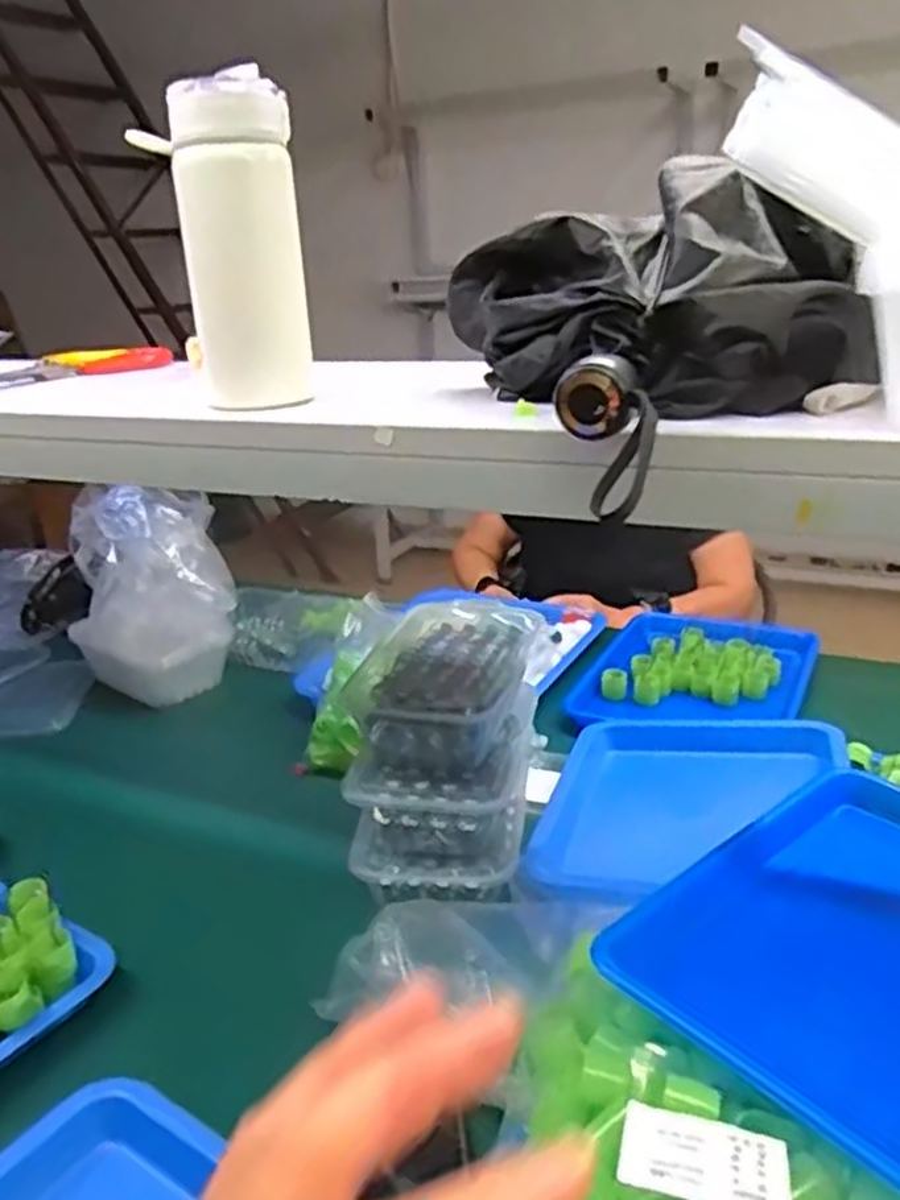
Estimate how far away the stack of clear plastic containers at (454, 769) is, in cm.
81.9
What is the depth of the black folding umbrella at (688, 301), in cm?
50.8
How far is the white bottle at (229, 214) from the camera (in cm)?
57.8
